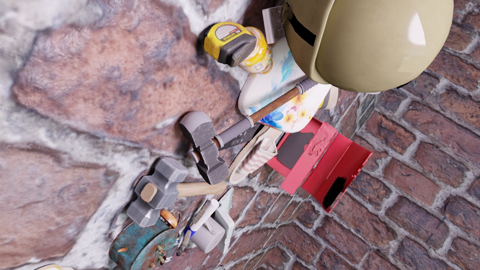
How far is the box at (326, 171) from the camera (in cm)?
101.9
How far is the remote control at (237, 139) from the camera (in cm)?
79.1
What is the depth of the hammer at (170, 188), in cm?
70.9
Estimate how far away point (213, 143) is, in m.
0.622
